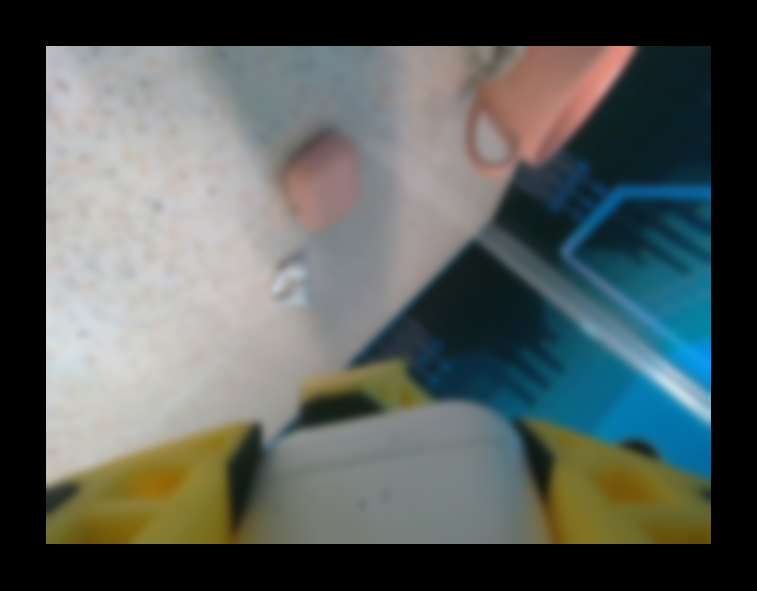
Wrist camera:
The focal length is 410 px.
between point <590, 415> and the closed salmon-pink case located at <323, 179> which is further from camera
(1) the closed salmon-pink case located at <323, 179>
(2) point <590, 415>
2
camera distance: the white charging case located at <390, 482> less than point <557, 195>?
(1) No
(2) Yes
2
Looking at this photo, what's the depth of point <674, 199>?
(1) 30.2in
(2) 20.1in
2
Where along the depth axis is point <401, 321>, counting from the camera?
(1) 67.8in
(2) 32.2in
2
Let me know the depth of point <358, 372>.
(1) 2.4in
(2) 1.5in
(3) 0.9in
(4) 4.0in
4
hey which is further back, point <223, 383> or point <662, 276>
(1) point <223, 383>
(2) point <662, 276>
2
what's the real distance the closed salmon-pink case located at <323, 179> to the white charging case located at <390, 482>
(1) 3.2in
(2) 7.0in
2
